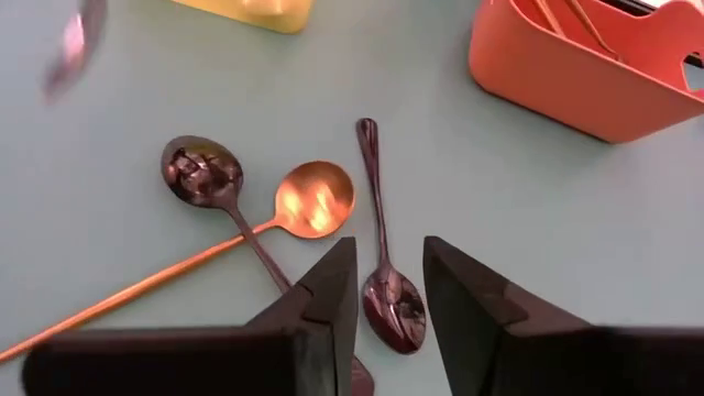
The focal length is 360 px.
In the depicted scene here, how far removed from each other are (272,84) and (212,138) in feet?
0.22

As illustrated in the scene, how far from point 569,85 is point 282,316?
32.0cm

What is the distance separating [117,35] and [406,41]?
0.24 metres

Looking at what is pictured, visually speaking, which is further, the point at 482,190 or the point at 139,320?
the point at 482,190

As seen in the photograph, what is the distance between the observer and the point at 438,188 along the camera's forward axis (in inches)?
10.81

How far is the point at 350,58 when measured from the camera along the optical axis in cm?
30.9

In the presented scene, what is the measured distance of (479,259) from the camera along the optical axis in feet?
0.84

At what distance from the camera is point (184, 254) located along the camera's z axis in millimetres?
211

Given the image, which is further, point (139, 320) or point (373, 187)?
point (373, 187)

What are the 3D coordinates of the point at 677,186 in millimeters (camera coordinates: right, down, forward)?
(318, -10, 339)

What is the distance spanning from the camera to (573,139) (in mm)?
334

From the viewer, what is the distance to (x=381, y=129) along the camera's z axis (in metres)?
0.28

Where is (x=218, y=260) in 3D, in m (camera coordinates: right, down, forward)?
(-0.078, 0.038, 0.214)

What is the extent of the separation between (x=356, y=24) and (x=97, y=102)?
222 millimetres

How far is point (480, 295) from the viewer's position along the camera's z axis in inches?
2.67

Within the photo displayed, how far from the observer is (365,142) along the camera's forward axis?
27.4 cm

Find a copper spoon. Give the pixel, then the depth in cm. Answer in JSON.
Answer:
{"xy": [314, 200], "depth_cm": 22.6}

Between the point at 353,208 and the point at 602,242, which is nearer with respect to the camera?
the point at 353,208
